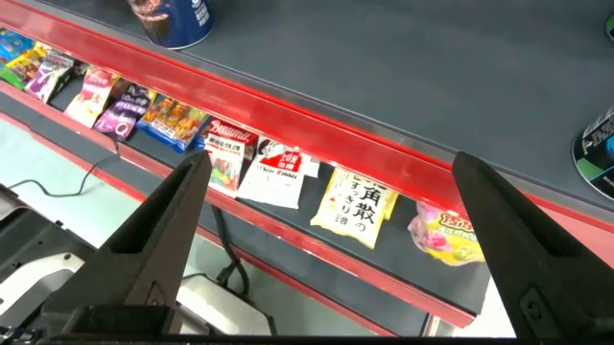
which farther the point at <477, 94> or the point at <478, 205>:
point at <477, 94>
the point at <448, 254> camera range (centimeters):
56
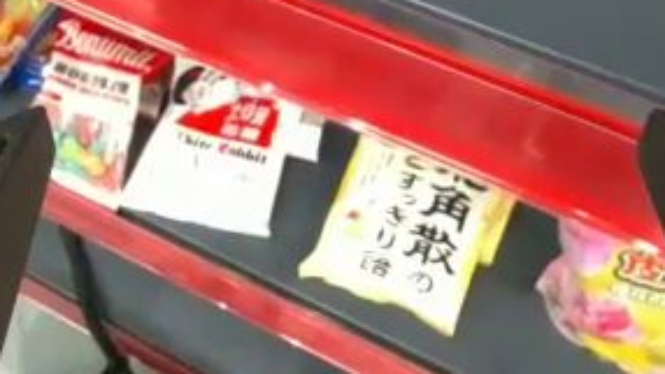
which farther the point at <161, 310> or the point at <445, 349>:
point at <161, 310>
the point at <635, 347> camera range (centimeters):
57
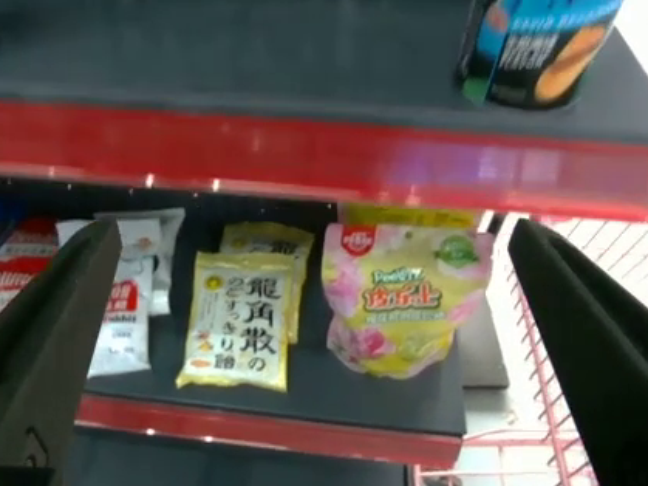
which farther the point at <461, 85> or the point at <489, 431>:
point at <489, 431>
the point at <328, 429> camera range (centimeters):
59
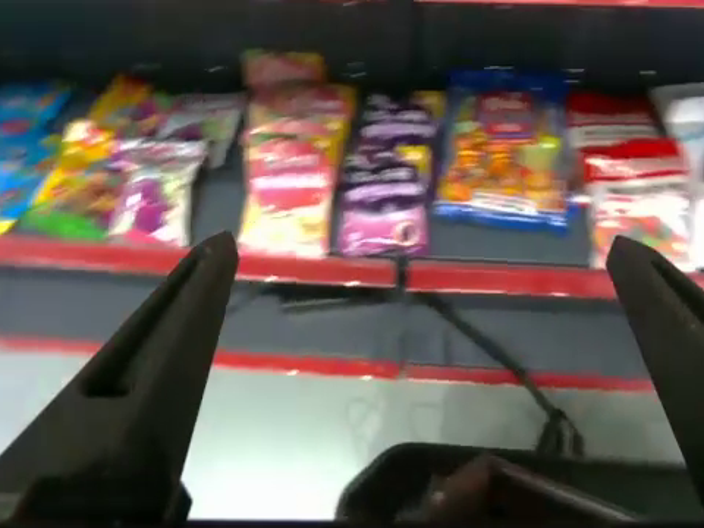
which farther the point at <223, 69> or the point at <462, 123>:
point at <223, 69>
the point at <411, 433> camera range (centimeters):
103
